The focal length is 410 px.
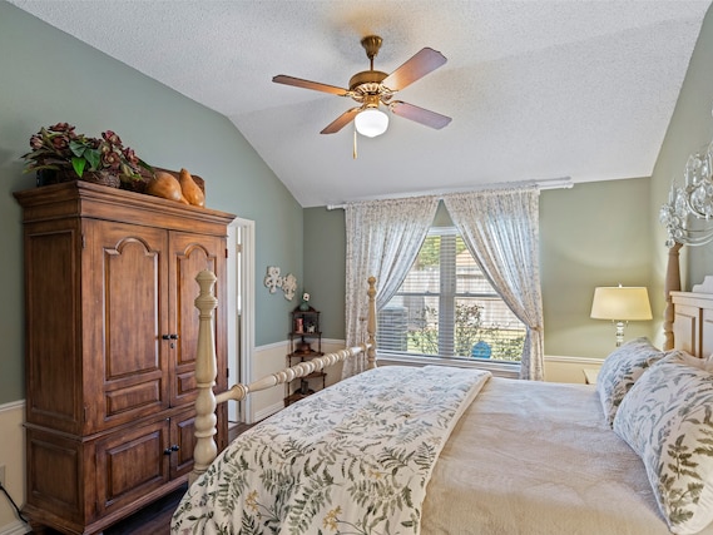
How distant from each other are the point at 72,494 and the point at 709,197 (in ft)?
11.3

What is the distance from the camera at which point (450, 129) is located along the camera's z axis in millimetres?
3536

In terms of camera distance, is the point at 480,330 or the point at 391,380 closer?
the point at 391,380

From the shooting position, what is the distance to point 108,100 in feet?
9.22

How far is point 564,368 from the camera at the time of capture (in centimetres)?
380

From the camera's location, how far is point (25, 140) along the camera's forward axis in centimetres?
237

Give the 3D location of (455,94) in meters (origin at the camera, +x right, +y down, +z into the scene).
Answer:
(0.78, -1.36, 3.17)

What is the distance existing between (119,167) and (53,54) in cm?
96

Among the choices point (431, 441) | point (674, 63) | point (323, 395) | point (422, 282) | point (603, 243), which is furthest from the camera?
point (422, 282)

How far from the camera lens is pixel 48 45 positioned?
8.16 ft

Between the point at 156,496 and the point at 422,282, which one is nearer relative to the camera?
the point at 156,496

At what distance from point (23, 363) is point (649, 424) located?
3.00 meters

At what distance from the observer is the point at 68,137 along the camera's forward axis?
2.16 m

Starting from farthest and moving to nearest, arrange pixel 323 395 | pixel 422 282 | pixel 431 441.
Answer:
pixel 422 282 → pixel 323 395 → pixel 431 441

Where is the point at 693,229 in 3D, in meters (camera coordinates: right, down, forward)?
(1.96, -0.22, 2.33)

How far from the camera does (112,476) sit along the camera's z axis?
2.19 meters

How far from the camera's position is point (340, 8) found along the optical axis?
2.28 m

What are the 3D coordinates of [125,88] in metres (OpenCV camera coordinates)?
(-1.64, -1.28, 2.93)

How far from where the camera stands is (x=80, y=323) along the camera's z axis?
6.79 feet

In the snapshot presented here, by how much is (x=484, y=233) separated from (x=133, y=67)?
3287 millimetres

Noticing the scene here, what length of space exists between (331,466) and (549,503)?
659 millimetres

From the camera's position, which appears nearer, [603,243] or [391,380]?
[391,380]

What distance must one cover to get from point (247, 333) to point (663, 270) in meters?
3.68
